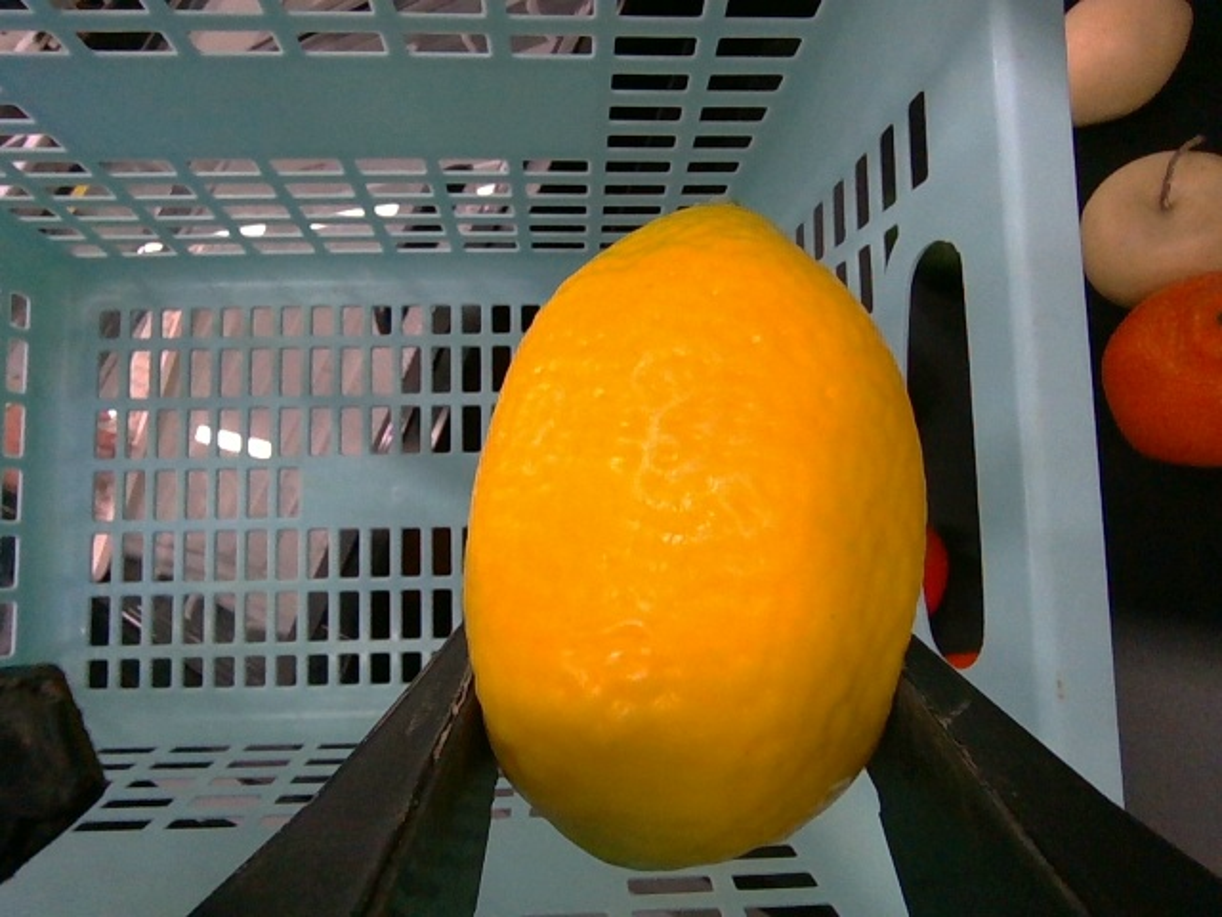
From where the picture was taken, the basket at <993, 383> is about 176 mm away.
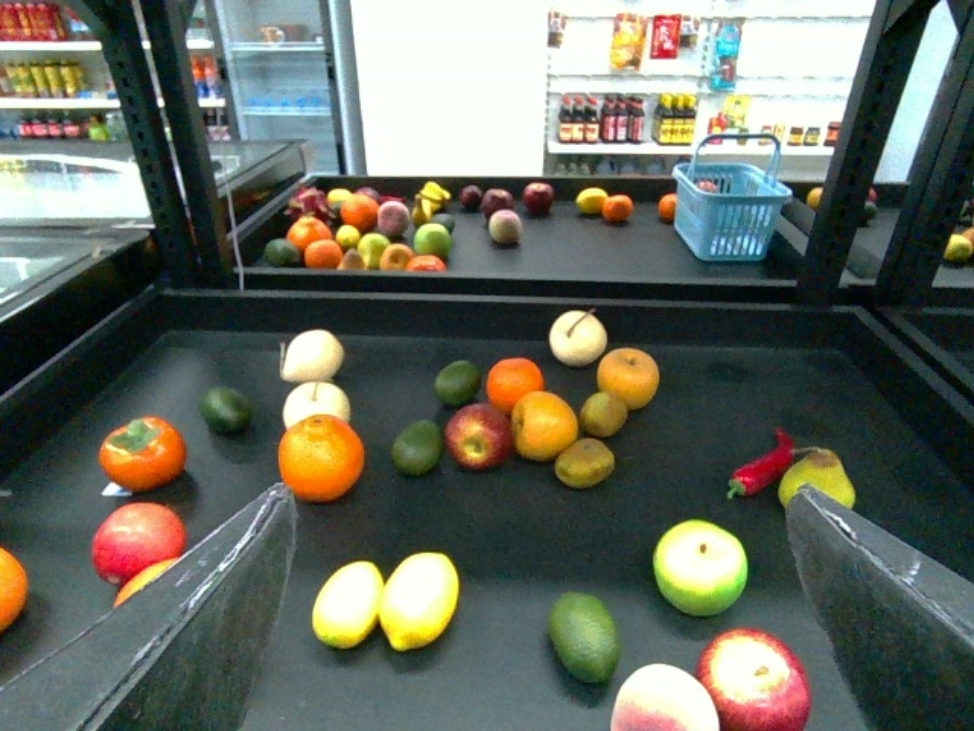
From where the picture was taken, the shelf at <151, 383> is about 901 mm away.
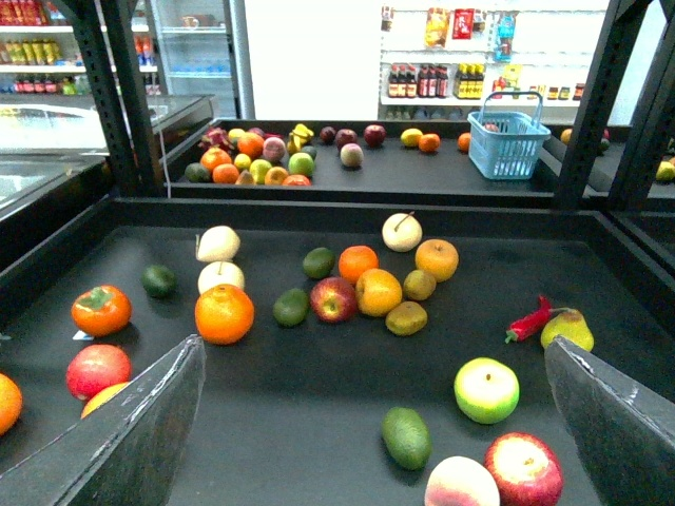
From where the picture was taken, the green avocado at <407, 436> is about 497 mm away.
